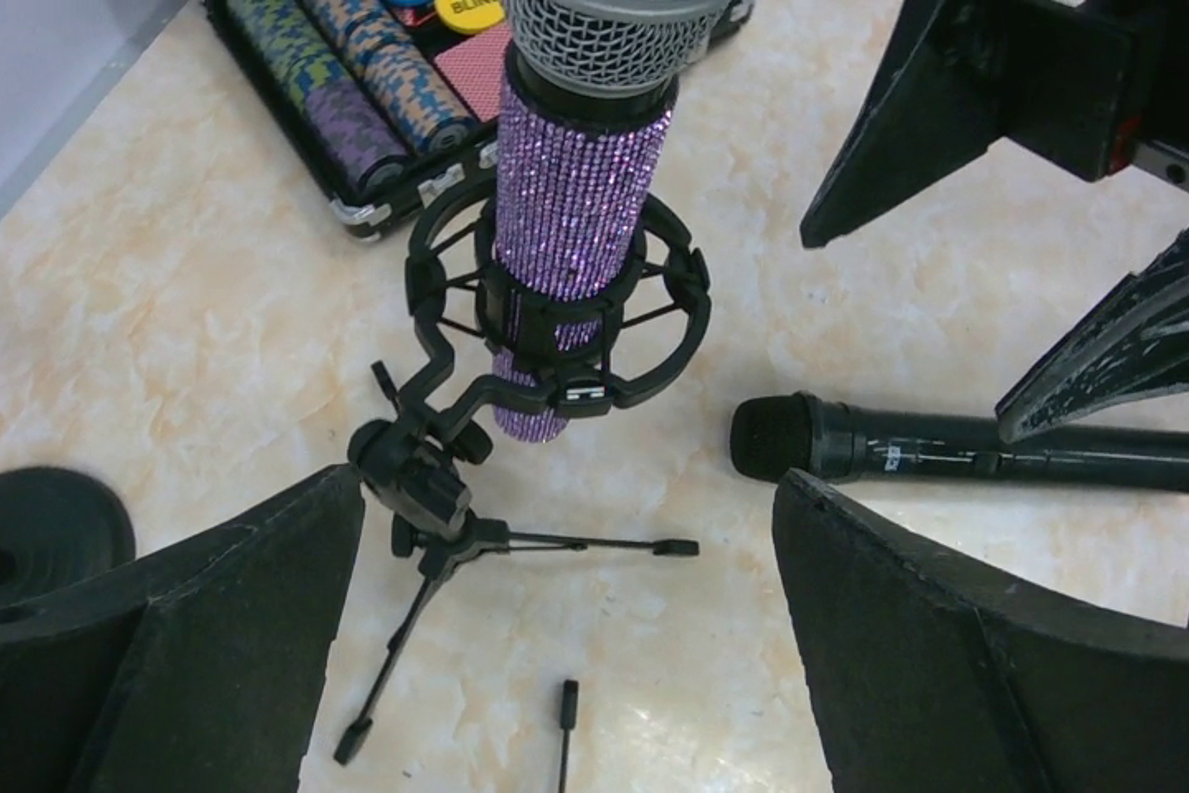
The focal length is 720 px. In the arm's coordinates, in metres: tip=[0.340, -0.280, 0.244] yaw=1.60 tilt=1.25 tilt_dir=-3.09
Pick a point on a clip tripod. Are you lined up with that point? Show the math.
Clip tripod: pixel (405, 450)
Where the gripper would land if lowered vertically: (586, 601)
Error right in the picture ≈ -0.042 m
Error up in the picture ≈ 0.018 m
Picture right, in the arm's axes = (cos(yaw), sin(yaw)) = (cos(1.60), sin(1.60)) = (-0.029, 1.000)
Picture up, in the arm's axes = (-sin(yaw), cos(yaw)) = (-1.000, -0.029)
Move = error right · picture right + error up · picture up = -0.042 · (-0.029, 1.000) + 0.018 · (-1.000, -0.029) = (-0.017, -0.043) m
Target = tip + move = (0.340, -0.280) + (-0.017, -0.043) = (0.323, -0.323) m
Distance to move = √((-0.017)² + (-0.043)²) = 0.046 m
Lined up (within 0.02 m)? 0.046 ≥ 0.02, so no
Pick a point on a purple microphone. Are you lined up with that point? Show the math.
Purple microphone: pixel (598, 56)
Where the gripper would land if lowered vertically: (586, 601)
Error right in the picture ≈ 0.010 m
Error up in the picture ≈ 0.075 m
Picture right, in the arm's axes = (cos(yaw), sin(yaw)) = (cos(1.60), sin(1.60)) = (-0.029, 1.000)
Picture up, in the arm's axes = (-sin(yaw), cos(yaw)) = (-1.000, -0.029)
Move = error right · picture right + error up · picture up = 0.010 · (-0.029, 1.000) + 0.075 · (-1.000, -0.029) = (-0.075, 0.008) m
Target = tip + move = (0.340, -0.280) + (-0.075, 0.008) = (0.265, -0.272) m
Distance to move = √((-0.075)² + 0.008²) = 0.075 m
Lined up (within 0.02 m)? 0.075 ≥ 0.02, so no
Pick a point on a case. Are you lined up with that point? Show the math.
Case: pixel (375, 213)
Where the gripper would land if lowered vertically: (586, 601)
Error right in the picture ≈ -0.115 m
Error up in the picture ≈ 0.205 m
Picture right, in the arm's axes = (cos(yaw), sin(yaw)) = (cos(1.60), sin(1.60)) = (-0.029, 1.000)
Picture up, in the arm's axes = (-sin(yaw), cos(yaw)) = (-1.000, -0.029)
Move = error right · picture right + error up · picture up = -0.115 · (-0.029, 1.000) + 0.205 · (-1.000, -0.029) = (-0.202, -0.121) m
Target = tip + move = (0.340, -0.280) + (-0.202, -0.121) = (0.138, -0.401) m
Distance to move = √((-0.202)² + (-0.121)²) = 0.235 m
Lined up (within 0.02 m)? 0.235 ≥ 0.02, so no
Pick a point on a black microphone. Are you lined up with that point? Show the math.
Black microphone: pixel (833, 438)
Where the gripper would land if lowered vertically: (586, 601)
Error right in the picture ≈ 0.120 m
Error up in the picture ≈ 0.071 m
Picture right, in the arm's axes = (cos(yaw), sin(yaw)) = (cos(1.60), sin(1.60)) = (-0.029, 1.000)
Picture up, in the arm's axes = (-sin(yaw), cos(yaw)) = (-1.000, -0.029)
Move = error right · picture right + error up · picture up = 0.120 · (-0.029, 1.000) + 0.071 · (-1.000, -0.029) = (-0.074, 0.118) m
Target = tip + move = (0.340, -0.280) + (-0.074, 0.118) = (0.266, -0.162) m
Distance to move = √((-0.074)² + 0.118²) = 0.139 m
Lined up (within 0.02 m)? 0.139 ≥ 0.02, so no
